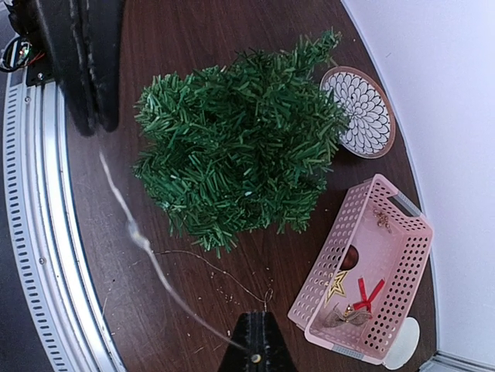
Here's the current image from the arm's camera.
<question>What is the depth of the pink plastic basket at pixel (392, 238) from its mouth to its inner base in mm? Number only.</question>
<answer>79</answer>
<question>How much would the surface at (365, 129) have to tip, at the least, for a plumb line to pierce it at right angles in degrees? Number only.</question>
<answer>3</answer>
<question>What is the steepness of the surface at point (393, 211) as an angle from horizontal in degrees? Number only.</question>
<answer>83</answer>
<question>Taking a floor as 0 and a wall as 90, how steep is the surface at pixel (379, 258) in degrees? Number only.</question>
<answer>1</answer>
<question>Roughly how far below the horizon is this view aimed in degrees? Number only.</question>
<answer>70</answer>
